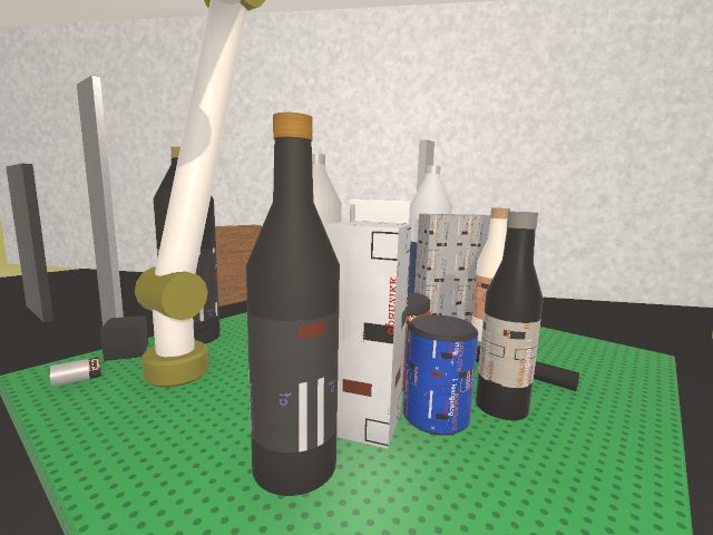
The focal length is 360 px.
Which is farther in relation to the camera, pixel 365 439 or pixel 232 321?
pixel 232 321

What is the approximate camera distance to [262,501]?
11.51 inches

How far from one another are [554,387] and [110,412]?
543 mm

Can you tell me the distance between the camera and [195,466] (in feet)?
1.074

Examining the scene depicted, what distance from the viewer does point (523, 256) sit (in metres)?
0.389

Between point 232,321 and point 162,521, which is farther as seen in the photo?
point 232,321

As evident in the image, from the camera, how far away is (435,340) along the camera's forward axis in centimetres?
35.9

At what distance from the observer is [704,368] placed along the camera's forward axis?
77.75 inches

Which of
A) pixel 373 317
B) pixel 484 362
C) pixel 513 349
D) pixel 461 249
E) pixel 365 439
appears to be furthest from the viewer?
pixel 461 249

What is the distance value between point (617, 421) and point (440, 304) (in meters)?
0.327

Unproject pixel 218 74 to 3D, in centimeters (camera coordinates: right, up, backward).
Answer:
(-17.7, 24.8, -46.6)

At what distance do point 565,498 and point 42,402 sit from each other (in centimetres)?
54.9

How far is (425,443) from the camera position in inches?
14.46

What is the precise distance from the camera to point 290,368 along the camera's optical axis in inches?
10.90

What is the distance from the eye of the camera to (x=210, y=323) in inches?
23.59

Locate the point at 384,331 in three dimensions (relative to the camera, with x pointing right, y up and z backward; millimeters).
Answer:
(26, -59, -336)

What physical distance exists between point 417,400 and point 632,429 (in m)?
0.242
